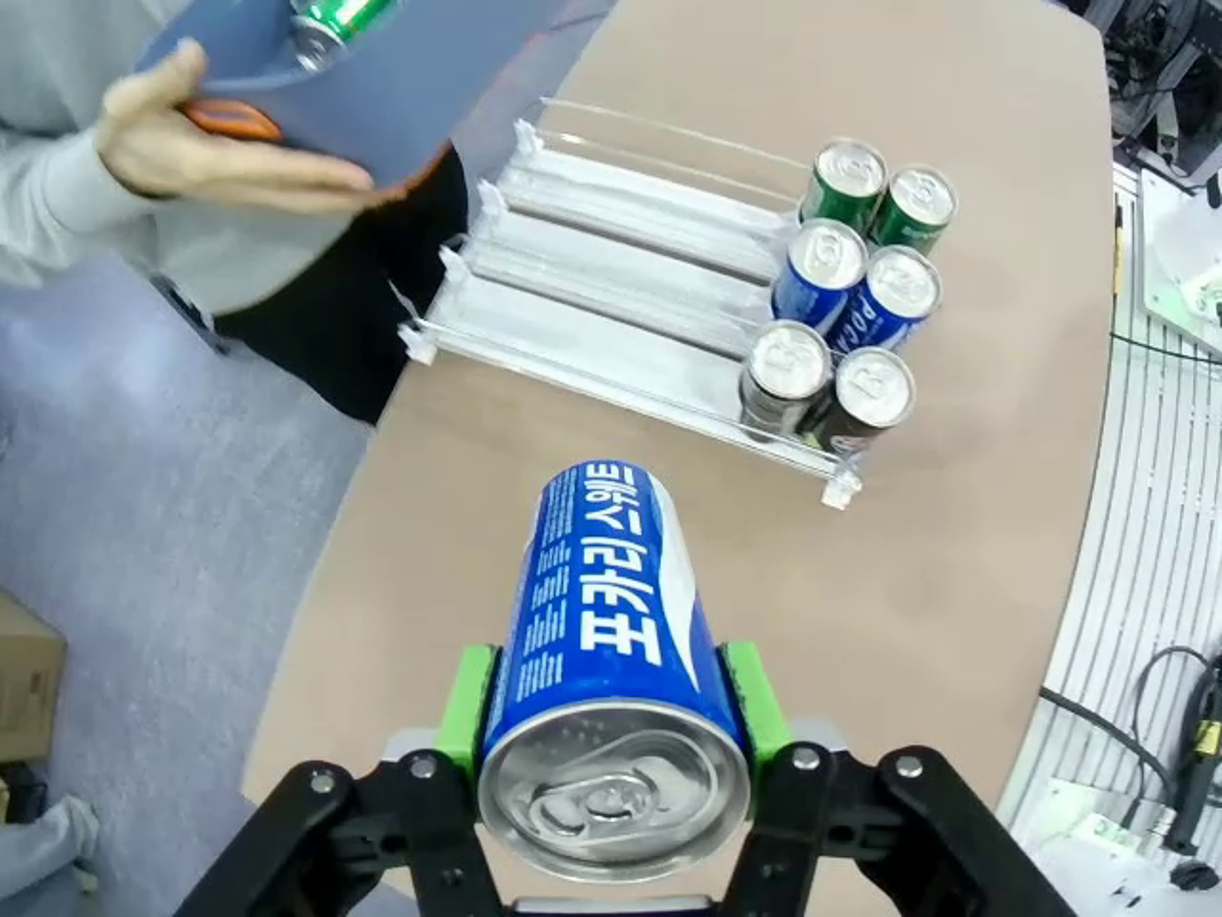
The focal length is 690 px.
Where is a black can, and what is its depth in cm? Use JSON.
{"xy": [871, 396], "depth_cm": 40.9}
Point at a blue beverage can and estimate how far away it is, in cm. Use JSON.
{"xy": [613, 772], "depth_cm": 11.0}
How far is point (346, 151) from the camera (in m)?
0.311
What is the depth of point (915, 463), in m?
0.520
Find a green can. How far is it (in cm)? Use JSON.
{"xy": [919, 209], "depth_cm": 41.6}
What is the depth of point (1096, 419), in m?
0.517
